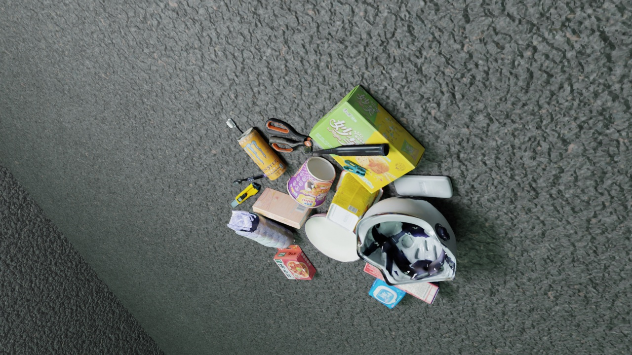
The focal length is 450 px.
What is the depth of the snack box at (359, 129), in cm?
100.9
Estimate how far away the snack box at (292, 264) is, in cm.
154.1
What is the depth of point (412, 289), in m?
1.24
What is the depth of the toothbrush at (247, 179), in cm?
135.7
